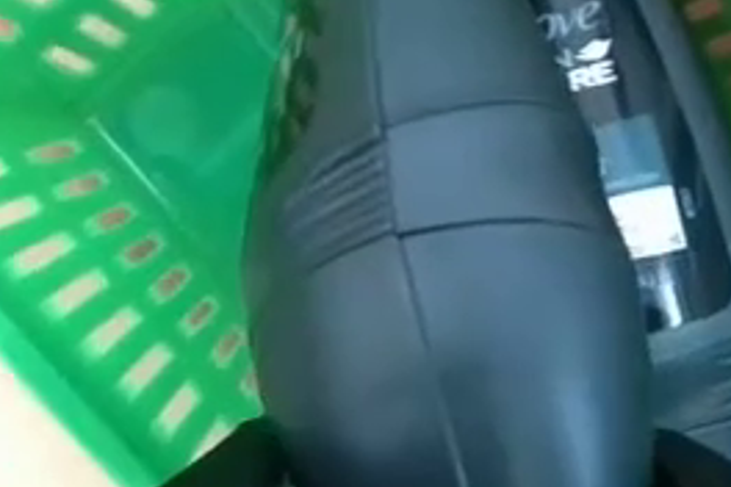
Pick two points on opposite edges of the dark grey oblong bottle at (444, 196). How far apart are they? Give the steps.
Real size ≈ 3.7 cm
Opposite edges: (249, 223), (598, 176)
Size in the image = √((598 − 249)² + (223 − 176)²) = 352 px
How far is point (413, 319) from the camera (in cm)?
8.6
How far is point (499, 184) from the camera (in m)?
0.088
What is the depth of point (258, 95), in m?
0.156
